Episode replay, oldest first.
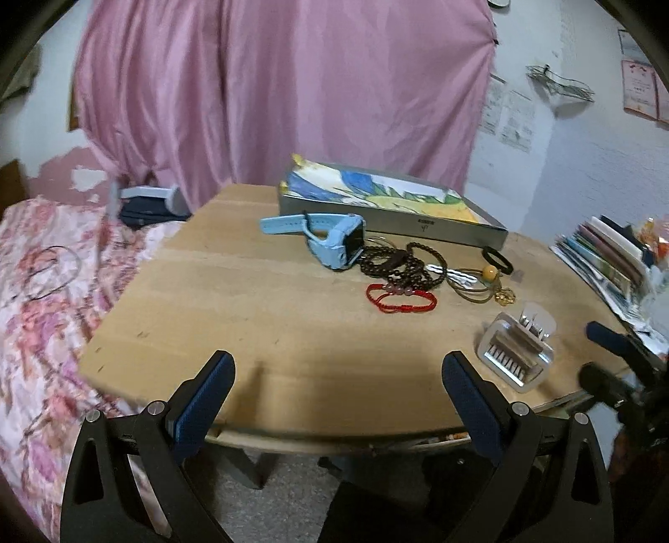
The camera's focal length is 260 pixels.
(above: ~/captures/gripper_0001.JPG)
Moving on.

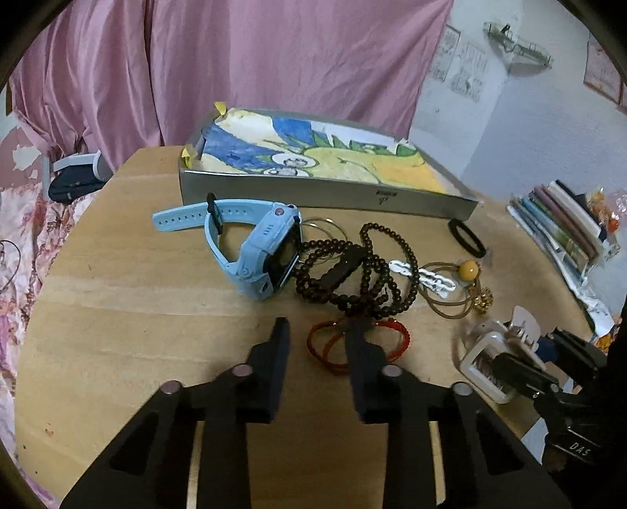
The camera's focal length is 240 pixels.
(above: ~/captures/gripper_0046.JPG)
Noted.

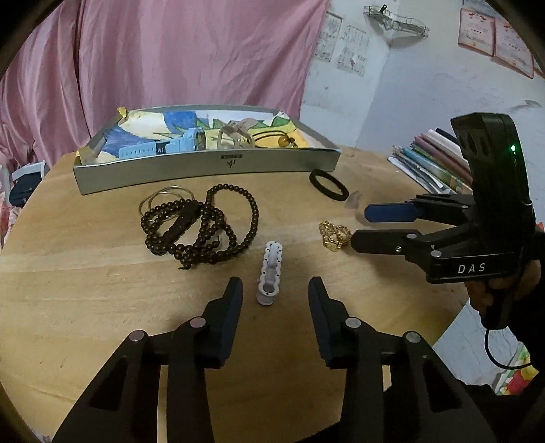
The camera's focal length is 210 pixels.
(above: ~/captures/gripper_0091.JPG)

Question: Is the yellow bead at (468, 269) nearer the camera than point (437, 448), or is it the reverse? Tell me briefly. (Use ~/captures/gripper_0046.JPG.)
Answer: Point (437, 448), by the look of it.

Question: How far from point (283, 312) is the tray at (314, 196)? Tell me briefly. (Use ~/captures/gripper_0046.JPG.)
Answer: Just about 11.0 centimeters.

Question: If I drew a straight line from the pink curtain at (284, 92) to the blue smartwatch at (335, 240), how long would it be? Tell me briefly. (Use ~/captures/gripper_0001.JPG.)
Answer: Best guess: 83.0 centimeters.

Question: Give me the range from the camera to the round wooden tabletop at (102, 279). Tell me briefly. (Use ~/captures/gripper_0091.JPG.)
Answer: 10.8 centimeters, roughly.

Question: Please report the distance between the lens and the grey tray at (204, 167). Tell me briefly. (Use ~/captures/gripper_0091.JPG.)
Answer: 21.0 centimeters, roughly.

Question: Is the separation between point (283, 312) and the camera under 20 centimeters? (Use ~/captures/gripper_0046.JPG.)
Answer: yes

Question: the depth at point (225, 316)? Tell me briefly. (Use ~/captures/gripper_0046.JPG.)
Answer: Maybe 12.8 centimeters.

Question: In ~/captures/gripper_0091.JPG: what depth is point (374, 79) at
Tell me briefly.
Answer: It's 84.4 centimeters away.

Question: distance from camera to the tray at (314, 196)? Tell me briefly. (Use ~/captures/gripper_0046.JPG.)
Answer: The tray at (314, 196) sits about 20.4 centimeters away.

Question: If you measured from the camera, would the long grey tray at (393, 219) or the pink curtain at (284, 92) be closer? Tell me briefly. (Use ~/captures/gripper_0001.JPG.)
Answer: Going with the long grey tray.

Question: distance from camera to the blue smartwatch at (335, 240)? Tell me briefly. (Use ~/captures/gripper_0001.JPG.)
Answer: Somewhere near 21.3 centimeters.

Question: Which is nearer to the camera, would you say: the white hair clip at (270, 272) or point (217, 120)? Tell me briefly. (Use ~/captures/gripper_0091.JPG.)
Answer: Should be the white hair clip at (270, 272).

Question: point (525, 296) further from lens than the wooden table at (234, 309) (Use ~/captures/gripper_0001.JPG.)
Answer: yes

